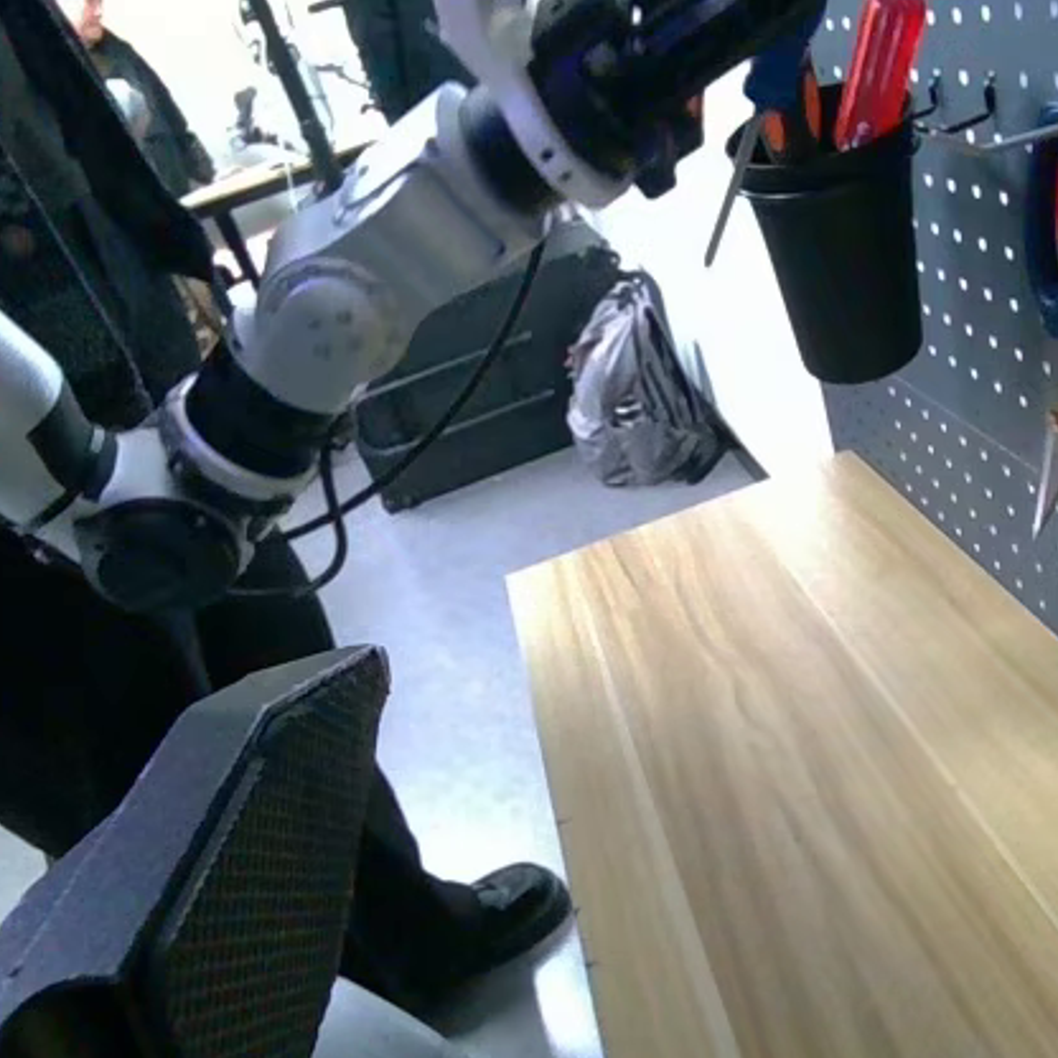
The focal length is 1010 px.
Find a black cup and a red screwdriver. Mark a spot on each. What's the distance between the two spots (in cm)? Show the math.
Black cup: pixel (838, 209), depth ≈ 39.8 cm
Red screwdriver: pixel (865, 103), depth ≈ 36.9 cm
Difference in the image plane ≈ 2.9 cm
Depth difference = 39.8 - 36.9 = 2.9 cm
Straight-line distance = √(difference in the image plane² + depth difference²) = √(2.9² + 2.9²) = 4.1 cm
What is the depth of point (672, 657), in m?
0.609
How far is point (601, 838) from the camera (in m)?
0.499
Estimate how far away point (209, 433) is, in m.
0.393
